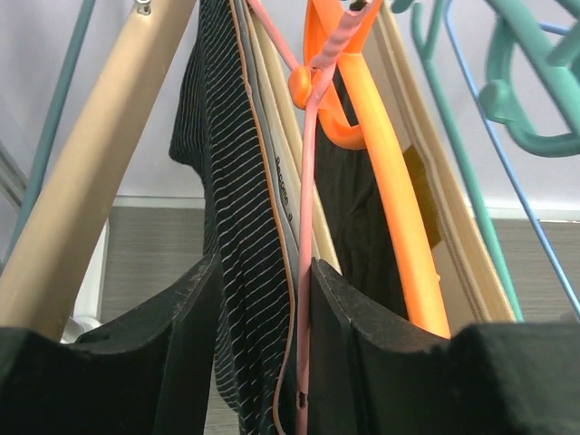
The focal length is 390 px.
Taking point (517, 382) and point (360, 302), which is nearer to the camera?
point (517, 382)

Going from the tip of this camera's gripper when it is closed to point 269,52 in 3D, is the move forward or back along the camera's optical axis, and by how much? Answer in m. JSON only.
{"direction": "forward", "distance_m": 0.030}

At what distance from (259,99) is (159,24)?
0.174 feet

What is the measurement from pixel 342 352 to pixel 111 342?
0.141 ft

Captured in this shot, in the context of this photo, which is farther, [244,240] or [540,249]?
[540,249]

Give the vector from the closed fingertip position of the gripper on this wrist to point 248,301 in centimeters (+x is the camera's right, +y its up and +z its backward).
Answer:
(-0.5, -1.4, -0.3)

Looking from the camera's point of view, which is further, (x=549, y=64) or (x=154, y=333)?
(x=549, y=64)

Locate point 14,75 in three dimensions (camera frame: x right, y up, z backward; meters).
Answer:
(-0.331, 0.171, -0.449)

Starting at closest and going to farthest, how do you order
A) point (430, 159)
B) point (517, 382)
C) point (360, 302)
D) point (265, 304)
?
point (517, 382)
point (360, 302)
point (265, 304)
point (430, 159)

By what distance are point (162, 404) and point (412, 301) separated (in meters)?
0.07

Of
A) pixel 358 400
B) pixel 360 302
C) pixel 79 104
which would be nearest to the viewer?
pixel 358 400

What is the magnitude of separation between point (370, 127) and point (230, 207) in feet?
0.23

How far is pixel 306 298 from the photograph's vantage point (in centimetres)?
13.3

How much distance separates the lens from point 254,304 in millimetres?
151

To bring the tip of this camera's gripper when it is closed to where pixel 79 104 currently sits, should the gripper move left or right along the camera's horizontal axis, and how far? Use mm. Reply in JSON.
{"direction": "left", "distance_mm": 257}

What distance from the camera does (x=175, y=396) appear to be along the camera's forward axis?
7.3 centimetres

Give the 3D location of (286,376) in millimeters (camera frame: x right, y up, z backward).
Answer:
(-1, -56, -138)

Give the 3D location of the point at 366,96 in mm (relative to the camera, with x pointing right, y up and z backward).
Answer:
(25, 40, -131)

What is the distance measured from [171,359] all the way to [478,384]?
5.3cm

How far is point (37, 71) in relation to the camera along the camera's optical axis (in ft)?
1.47

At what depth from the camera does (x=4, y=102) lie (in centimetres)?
47.6

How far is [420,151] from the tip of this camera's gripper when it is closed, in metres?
0.09

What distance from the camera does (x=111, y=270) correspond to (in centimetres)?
54.6

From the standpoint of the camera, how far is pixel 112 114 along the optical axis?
0.473 feet

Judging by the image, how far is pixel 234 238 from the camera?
161 mm

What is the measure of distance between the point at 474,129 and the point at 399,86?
0.41 metres

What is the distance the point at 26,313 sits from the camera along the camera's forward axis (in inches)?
4.58
